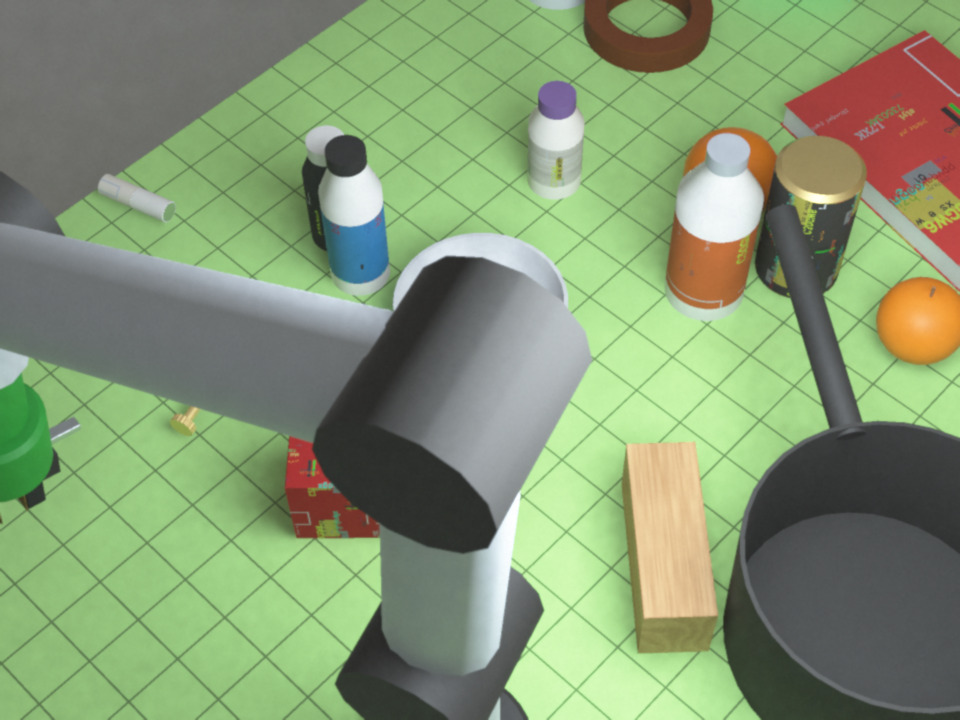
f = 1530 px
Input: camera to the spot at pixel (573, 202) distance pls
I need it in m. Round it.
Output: The depth is 1.26 m.
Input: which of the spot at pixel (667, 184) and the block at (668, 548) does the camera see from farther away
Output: I'd go with the spot at pixel (667, 184).
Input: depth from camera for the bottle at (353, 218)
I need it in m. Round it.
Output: Close to 1.13 m.
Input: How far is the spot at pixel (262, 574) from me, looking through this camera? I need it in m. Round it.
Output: Estimated at 1.06 m.
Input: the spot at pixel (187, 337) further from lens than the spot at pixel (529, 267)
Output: no
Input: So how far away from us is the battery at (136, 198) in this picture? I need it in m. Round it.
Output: 1.24 m from the camera.
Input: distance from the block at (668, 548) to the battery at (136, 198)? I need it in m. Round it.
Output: I get 0.53 m.
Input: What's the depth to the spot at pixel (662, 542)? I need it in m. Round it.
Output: Somewhere near 1.01 m.
